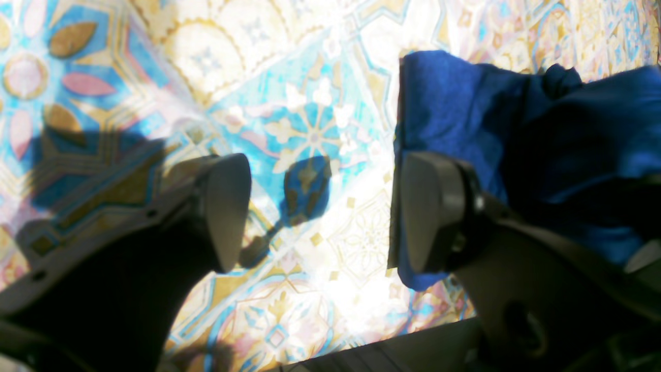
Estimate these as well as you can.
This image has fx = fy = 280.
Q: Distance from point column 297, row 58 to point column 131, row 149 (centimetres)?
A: 9.1 centimetres
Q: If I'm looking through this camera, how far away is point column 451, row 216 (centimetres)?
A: 7.6 centimetres
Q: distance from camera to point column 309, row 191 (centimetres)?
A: 17.2 centimetres
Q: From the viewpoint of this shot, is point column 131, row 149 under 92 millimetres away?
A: no
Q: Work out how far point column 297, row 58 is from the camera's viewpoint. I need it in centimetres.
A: 15.1 centimetres
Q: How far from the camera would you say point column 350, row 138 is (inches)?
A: 7.1 inches
